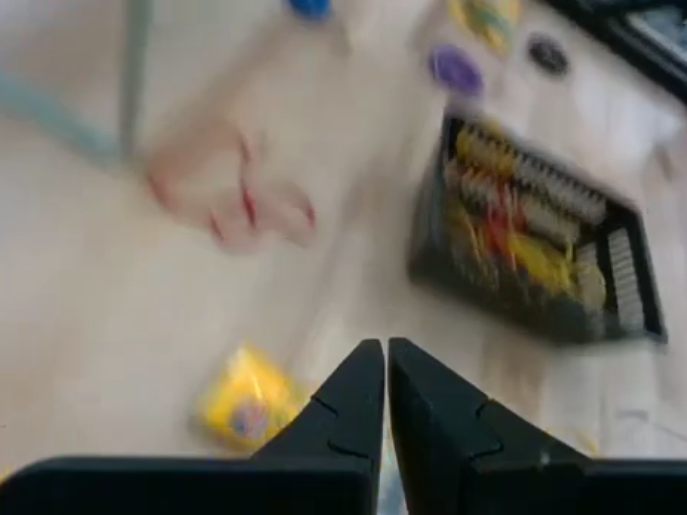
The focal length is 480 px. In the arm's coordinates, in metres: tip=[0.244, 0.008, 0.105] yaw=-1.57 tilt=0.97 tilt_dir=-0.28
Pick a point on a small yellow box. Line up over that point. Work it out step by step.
Small yellow box: pixel (247, 404)
Going straight down, the gripper lands at: (262, 456)
Gap right in the image ≈ -0.012 m
Gap up in the image ≈ 0.015 m
Image right, in the arm's axes = (cos(yaw), sin(yaw)) = (cos(-1.57), sin(-1.57)) = (0.001, -1.000)
Image up, in the arm's axes = (-sin(yaw), cos(yaw)) = (1.000, 0.001)
Move = gap right * image right + gap up * image up = -0.012 * (0.001, -1.000) + 0.015 * (1.000, 0.001) = (0.015, 0.012) m
Target = tip + move = (0.244, 0.008) + (0.015, 0.012) = (0.259, 0.020) m
Distance to move = sqrt(0.015^2 + 0.012^2) = 0.019 m
Lined up already (within 0.02 m)? 0.019 < 0.02, so yes
